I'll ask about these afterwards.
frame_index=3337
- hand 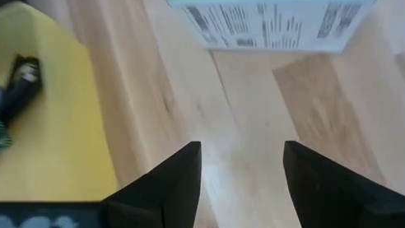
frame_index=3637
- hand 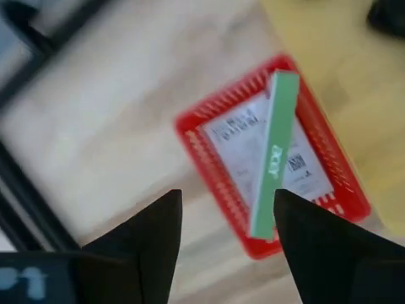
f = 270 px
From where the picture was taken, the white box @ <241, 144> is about 280 millimetres away.
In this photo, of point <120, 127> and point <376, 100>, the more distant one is point <120, 127>.
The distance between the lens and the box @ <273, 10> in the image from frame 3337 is 152 millimetres.
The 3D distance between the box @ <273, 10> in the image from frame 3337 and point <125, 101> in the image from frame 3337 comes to 160 millimetres.
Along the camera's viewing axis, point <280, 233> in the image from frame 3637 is 99 millimetres out.
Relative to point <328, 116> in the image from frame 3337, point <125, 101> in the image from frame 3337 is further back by 51 millimetres.
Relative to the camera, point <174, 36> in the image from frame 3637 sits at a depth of 276 millimetres.
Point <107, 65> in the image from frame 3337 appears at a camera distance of 264 millimetres.
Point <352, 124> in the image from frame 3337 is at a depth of 199 millimetres.
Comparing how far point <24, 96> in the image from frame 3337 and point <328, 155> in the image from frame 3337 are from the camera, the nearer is point <328, 155> in the image from frame 3337.
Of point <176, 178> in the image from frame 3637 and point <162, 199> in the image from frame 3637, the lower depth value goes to point <162, 199> in the image from frame 3637.
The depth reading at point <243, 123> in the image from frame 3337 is 222 millimetres.
